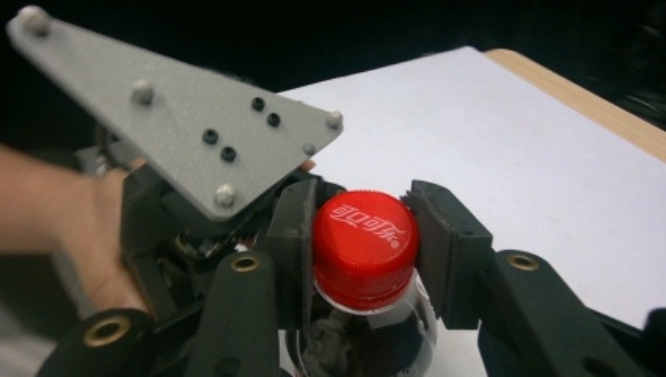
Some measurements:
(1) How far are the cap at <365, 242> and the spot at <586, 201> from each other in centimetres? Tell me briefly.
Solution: Somewhere around 36.1cm.
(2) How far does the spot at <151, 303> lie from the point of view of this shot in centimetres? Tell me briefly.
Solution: It's 13.3cm away.
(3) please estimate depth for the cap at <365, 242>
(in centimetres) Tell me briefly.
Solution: Estimated at 8.9cm.
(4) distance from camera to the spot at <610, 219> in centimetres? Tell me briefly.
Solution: The camera is 33.0cm from the spot at <610, 219>.
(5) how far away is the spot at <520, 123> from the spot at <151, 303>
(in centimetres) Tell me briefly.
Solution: It's about 45.6cm.
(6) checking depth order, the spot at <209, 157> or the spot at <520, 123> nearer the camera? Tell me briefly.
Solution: It looks like the spot at <209, 157> is nearer.
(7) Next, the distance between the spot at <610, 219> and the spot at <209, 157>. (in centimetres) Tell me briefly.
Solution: That's roughly 38.6cm.
